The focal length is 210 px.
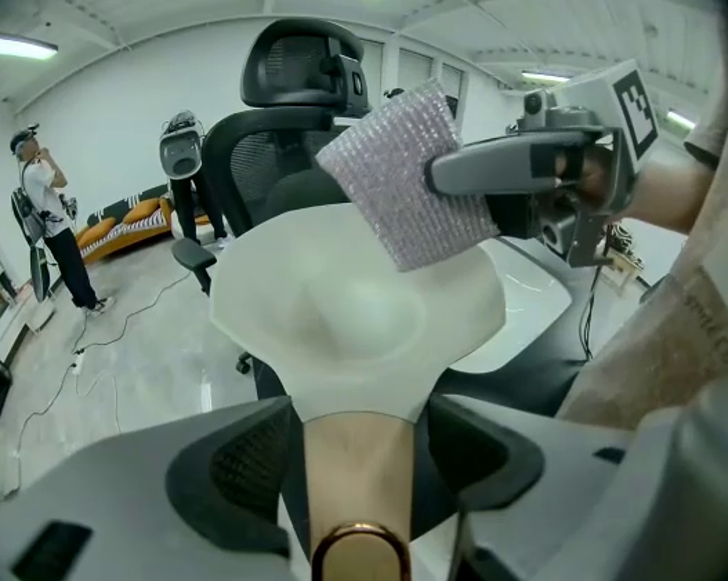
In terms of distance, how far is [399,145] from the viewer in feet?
0.355

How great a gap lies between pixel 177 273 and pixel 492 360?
91.19 inches

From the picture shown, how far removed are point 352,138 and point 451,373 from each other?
0.783 ft

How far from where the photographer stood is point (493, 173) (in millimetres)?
96

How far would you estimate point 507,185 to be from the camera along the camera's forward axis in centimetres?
9.7

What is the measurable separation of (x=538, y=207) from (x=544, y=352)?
0.734ft

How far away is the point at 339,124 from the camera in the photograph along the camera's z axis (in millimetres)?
336

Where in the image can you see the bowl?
[351, 311]

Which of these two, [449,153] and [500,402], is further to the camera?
[500,402]

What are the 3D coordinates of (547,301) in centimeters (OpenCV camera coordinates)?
(36.6, 2.0, 33.6)

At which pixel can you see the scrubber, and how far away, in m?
[405,173], 0.117 m

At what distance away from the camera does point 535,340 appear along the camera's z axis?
9.96 inches

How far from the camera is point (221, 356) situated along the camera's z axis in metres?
1.011

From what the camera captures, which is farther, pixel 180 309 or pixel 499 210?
pixel 180 309

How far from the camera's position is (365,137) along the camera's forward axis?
10.9cm

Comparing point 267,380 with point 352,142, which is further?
point 267,380

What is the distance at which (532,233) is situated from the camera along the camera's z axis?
5.51 inches

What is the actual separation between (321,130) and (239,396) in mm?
1122

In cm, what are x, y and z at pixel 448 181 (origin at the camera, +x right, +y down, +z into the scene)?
(4.8, -6.2, 10.6)
